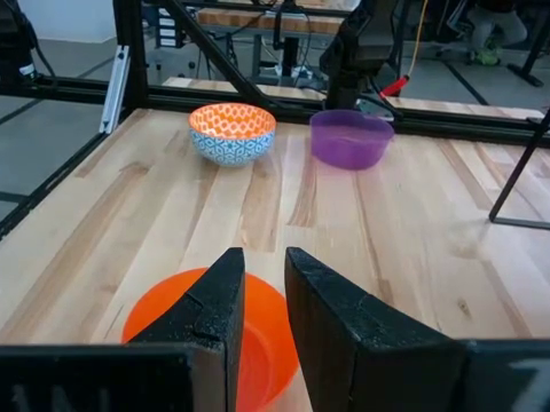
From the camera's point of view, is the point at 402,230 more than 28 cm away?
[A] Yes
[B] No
[A] Yes
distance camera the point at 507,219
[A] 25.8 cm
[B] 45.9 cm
[B] 45.9 cm
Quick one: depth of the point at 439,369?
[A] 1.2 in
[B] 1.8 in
[B] 1.8 in
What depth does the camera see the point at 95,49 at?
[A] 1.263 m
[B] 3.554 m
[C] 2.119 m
[B] 3.554 m
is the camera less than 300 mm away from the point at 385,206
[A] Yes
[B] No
[B] No
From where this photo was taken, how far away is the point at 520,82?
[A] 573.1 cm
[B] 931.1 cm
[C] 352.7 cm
[C] 352.7 cm
